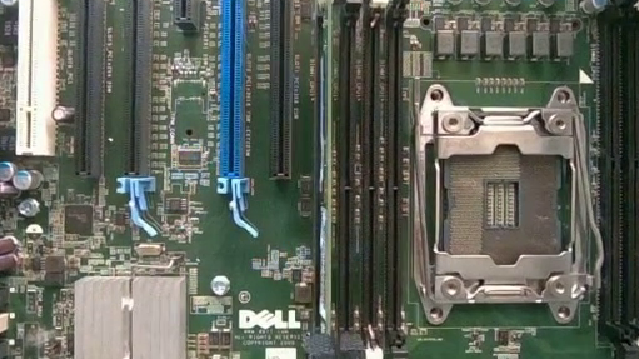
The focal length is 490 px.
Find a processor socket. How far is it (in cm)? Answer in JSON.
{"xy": [504, 200], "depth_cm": 21.5}
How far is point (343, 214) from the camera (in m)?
0.21
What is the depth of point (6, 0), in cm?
20.6
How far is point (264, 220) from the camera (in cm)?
21.5
